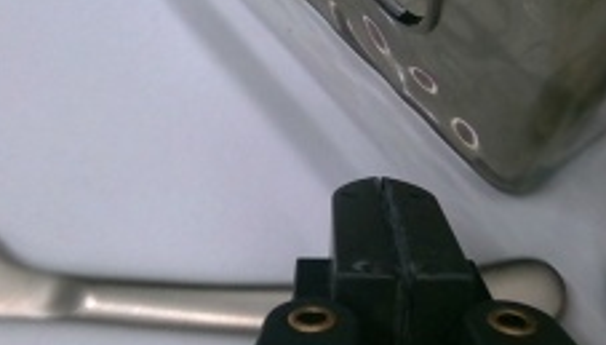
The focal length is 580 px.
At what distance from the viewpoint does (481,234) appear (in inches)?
5.31

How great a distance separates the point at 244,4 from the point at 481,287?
0.119 metres

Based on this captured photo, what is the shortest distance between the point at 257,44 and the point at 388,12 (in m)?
0.047

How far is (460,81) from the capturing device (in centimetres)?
12.0

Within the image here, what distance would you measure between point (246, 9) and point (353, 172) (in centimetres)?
5.9

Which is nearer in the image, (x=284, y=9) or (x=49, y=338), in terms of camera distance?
(x=49, y=338)

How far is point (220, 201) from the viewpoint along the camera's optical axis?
0.145 meters

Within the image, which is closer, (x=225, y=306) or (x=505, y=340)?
(x=505, y=340)

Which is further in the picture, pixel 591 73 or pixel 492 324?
pixel 591 73

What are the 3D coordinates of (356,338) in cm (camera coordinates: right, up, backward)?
(0.6, -1.9, -6.5)

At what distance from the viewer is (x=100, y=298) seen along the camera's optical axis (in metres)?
0.135

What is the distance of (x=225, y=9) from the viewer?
16.9 centimetres

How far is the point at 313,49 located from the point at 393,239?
90 millimetres

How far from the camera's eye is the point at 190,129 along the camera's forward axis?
0.505 feet

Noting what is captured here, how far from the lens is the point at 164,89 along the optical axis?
0.160m

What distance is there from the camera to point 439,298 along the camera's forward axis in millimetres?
73

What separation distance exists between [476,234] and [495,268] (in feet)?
0.035

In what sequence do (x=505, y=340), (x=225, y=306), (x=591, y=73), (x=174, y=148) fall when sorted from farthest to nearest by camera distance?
1. (x=174, y=148)
2. (x=225, y=306)
3. (x=591, y=73)
4. (x=505, y=340)

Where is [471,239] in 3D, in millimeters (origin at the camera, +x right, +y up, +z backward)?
(39, -16, -135)

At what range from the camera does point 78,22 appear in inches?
6.78

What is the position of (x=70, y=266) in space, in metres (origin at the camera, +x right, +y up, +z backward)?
(-0.056, -0.023, -0.142)

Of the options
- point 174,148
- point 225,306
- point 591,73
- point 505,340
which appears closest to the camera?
point 505,340

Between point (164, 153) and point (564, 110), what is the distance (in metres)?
0.096
